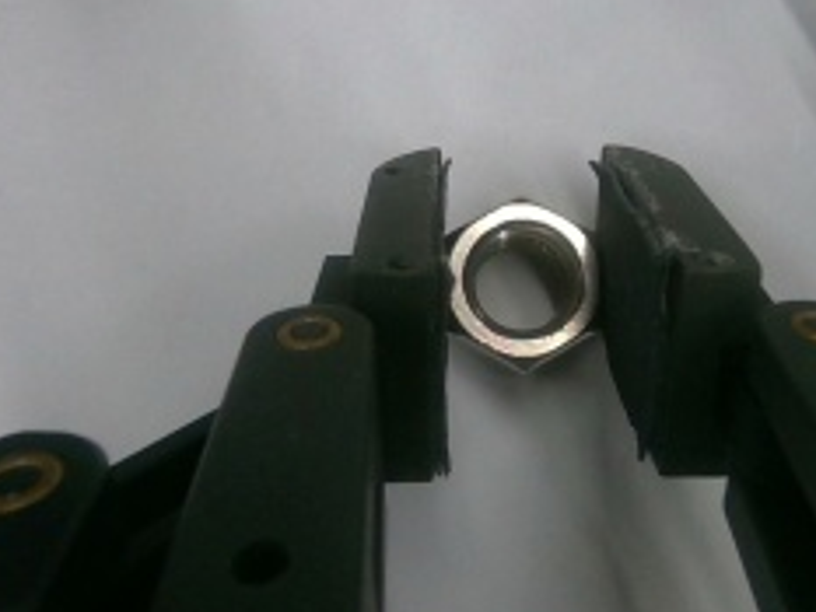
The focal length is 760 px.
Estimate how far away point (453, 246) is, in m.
0.093
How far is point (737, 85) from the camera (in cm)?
11.6
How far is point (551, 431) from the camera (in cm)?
10.6
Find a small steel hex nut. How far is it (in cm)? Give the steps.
Position in the image: (523, 229)
Edge pixels: (523, 204), (523, 372)
Size in the image = 372 - 204 = 168 px
Physical size ≈ 2.0 cm
Depth = focal length × physical size / size in the image = 760 × 2.0 / 168 = 9.0 cm
